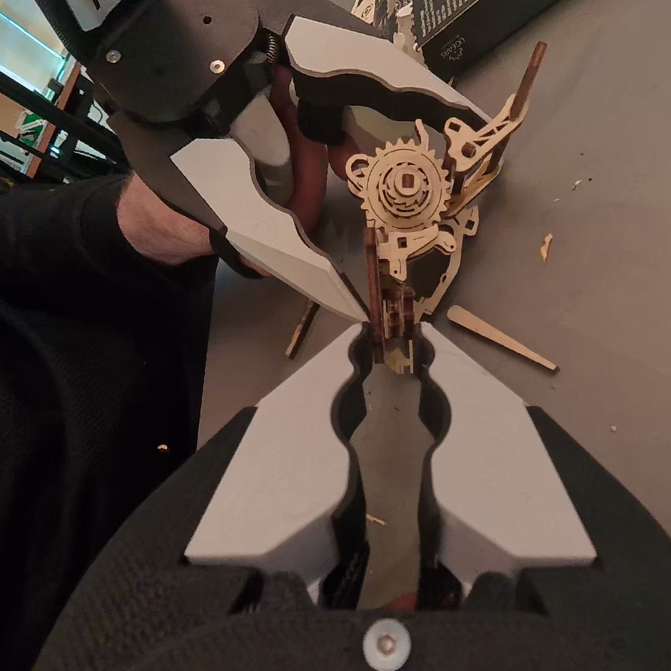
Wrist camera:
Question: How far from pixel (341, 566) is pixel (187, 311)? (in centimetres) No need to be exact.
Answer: 27 centimetres

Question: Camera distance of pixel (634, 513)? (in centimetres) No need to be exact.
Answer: 6 centimetres

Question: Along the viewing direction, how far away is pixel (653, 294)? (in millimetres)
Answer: 114 millimetres

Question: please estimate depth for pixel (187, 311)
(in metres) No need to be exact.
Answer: 0.37 metres

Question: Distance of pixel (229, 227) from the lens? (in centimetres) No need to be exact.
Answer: 17 centimetres

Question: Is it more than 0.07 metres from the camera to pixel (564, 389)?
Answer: Yes

